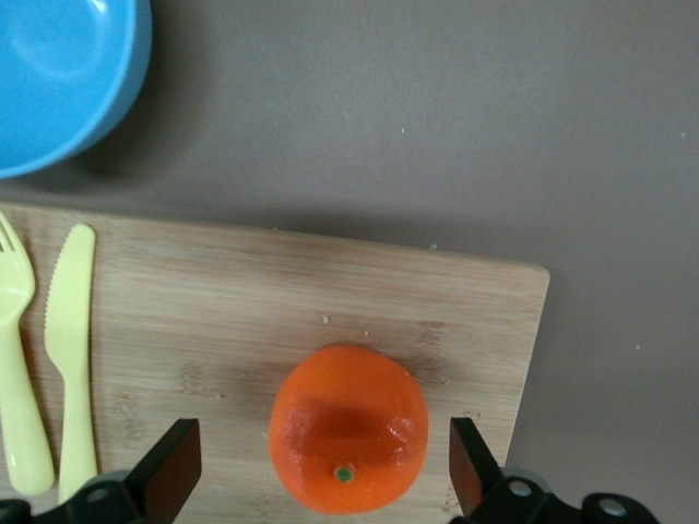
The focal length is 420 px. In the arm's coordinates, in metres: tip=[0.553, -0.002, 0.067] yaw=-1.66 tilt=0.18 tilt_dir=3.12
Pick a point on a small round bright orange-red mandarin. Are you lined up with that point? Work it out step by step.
Small round bright orange-red mandarin: at (350, 428)
Where the gripper would land: (327, 410)
Error right in the picture ≈ 0.010 m
Error up in the picture ≈ -0.007 m
Picture right, in the arm's axes = (cos(yaw), sin(yaw)) = (cos(-1.66), sin(-1.66)) = (-0.089, -0.996)
Picture up, in the arm's axes = (-sin(yaw), cos(yaw)) = (0.996, -0.089)
Move = error right × picture right + error up × picture up = 0.010 × (-0.089, -0.996) + (-0.007) × (0.996, -0.089) = (-0.008, -0.009) m
Goal = tip + move = (0.553, -0.002) + (-0.008, -0.009) = (0.545, -0.011) m
Distance to move = √((-0.008)² + (-0.009)²) = 0.012 m
Lined up (within 0.02 m)? 0.012 < 0.02, so yes
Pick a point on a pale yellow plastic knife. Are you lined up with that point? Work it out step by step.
Pale yellow plastic knife: at (69, 349)
Where the gripper would land: (327, 410)
Error right in the picture ≈ -0.134 m
Error up in the picture ≈ 0.007 m
Picture right, in the arm's axes = (cos(yaw), sin(yaw)) = (cos(-1.66), sin(-1.66)) = (-0.089, -0.996)
Picture up, in the arm's axes = (-sin(yaw), cos(yaw)) = (0.996, -0.089)
Move = error right × picture right + error up × picture up = -0.134 × (-0.089, -0.996) + 0.007 × (0.996, -0.089) = (0.019, 0.133) m
Goal = tip + move = (0.553, -0.002) + (0.019, 0.133) = (0.572, 0.131) m
Distance to move = √(0.019² + 0.133²) = 0.134 m
Lined up (within 0.02 m)? 0.134 ≥ 0.02, so no
